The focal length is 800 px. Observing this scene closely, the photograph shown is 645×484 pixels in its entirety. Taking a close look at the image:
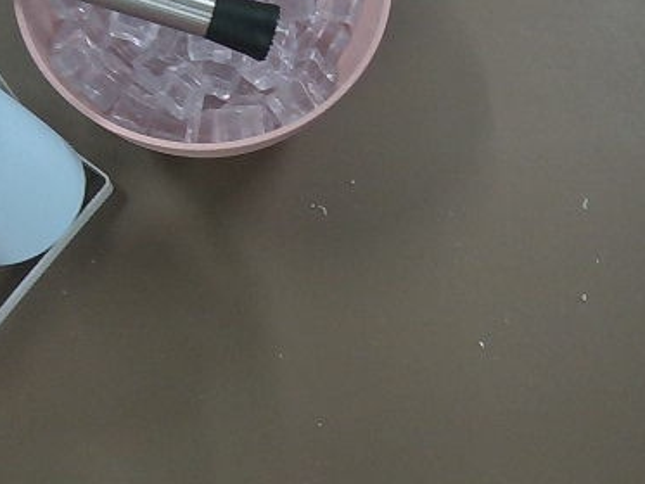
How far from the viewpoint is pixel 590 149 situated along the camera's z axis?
1.690ft

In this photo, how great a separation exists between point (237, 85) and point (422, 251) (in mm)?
149

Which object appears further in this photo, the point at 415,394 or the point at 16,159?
the point at 415,394

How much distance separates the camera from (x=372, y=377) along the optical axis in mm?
473

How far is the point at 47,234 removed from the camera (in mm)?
375

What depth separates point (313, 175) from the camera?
495 mm

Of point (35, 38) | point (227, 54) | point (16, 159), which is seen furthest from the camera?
point (227, 54)

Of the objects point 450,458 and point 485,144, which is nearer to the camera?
point 450,458

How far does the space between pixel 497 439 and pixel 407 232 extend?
0.13 meters

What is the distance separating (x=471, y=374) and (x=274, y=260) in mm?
134

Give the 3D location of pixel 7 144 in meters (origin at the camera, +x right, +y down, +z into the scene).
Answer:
(-0.131, -0.041, 0.329)

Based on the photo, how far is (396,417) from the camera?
1.541 feet

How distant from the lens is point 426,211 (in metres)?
0.50

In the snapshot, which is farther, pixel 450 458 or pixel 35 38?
pixel 450 458

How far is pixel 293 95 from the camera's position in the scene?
451mm

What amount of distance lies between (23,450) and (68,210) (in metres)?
0.15

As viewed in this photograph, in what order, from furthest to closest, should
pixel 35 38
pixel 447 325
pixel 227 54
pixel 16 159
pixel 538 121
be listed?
pixel 538 121, pixel 447 325, pixel 227 54, pixel 35 38, pixel 16 159

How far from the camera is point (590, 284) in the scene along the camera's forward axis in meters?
0.50

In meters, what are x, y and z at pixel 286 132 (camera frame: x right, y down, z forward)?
(-0.018, -0.055, 0.396)

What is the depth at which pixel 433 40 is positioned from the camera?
521 mm

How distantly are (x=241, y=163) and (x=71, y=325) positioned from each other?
13.8 centimetres

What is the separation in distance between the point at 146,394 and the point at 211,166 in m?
0.14

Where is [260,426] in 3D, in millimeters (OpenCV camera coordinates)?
(-35, 104, 462)
